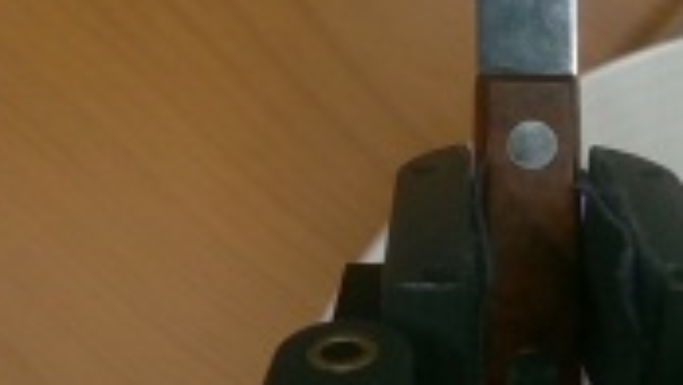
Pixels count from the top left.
pixel (649, 174) camera distance - 3.6 in
viewer distance to pixel (582, 41) - 7.5 in
viewer distance to pixel (437, 72) - 7.7 in
pixel (162, 288) camera depth - 7.6 in
farther from viewpoint pixel (33, 198) vs pixel (500, 210) - pixel (33, 198)
pixel (315, 45) distance from viewpoint - 8.0 in
